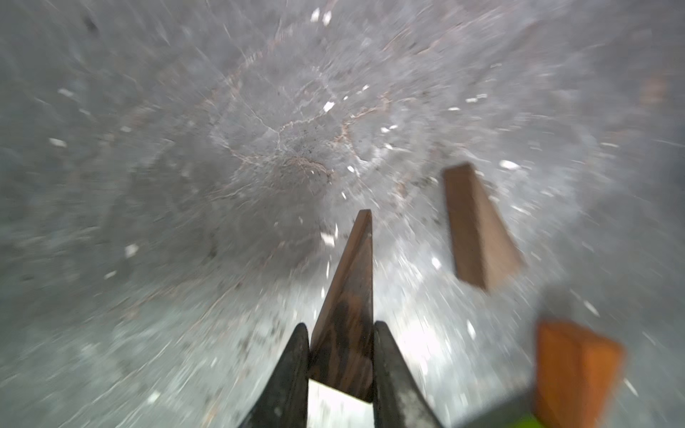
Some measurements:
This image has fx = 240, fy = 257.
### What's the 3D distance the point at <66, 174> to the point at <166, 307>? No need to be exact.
Approx. 3 inches.

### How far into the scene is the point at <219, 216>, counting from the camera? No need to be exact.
Approx. 5 inches.

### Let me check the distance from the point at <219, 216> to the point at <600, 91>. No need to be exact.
Approx. 10 inches.

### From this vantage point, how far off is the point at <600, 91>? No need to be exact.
Approx. 6 inches.

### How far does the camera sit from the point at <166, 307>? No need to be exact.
Approx. 5 inches.

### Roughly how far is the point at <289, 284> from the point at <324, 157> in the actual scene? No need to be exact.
Approx. 3 inches.

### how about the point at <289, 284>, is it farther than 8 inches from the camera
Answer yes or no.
No.

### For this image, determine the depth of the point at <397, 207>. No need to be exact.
Approx. 6 inches.

